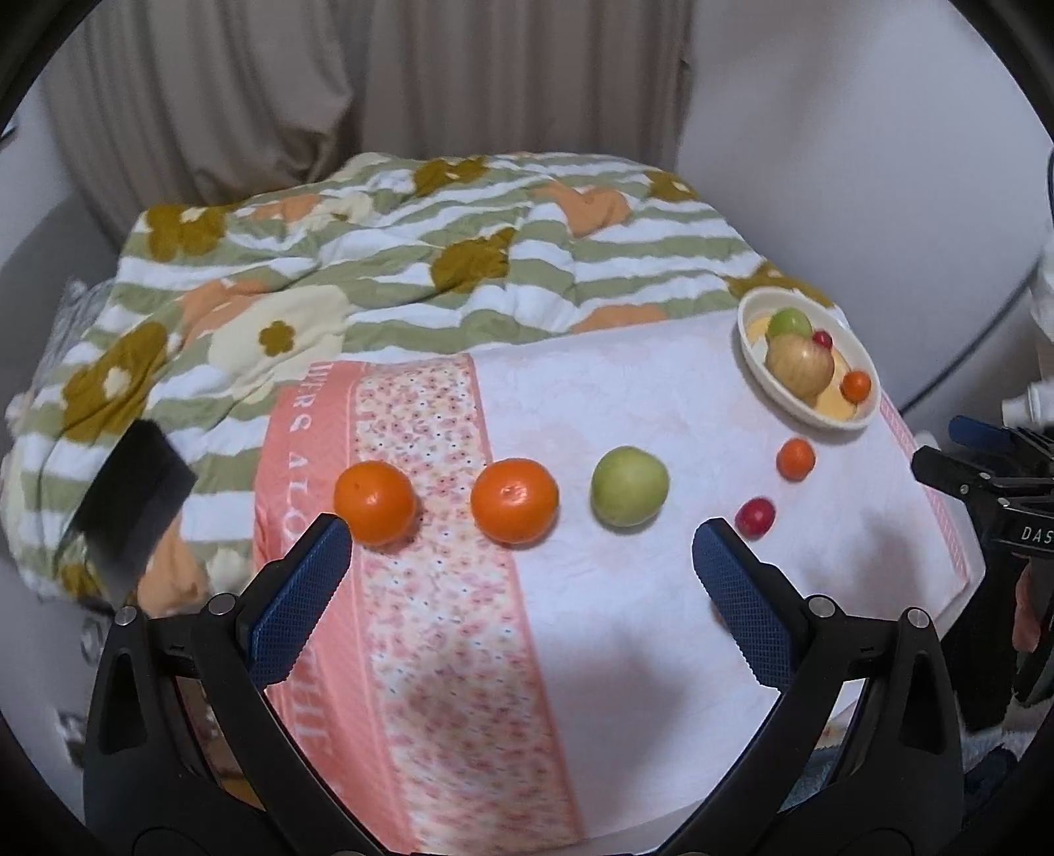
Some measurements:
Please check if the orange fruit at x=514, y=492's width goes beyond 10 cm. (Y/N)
N.
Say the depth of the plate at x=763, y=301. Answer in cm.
40.6 cm.
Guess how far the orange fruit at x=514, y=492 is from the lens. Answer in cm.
24.9 cm.
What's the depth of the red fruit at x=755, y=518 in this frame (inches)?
10.2 in.
